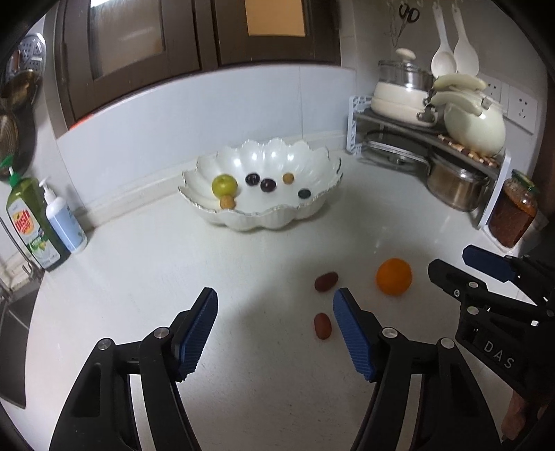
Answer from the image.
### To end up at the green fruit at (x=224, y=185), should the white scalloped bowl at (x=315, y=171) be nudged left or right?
left

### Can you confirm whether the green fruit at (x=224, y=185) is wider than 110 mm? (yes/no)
No.

